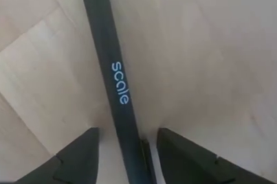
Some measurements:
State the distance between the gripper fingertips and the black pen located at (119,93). about 0.034 m
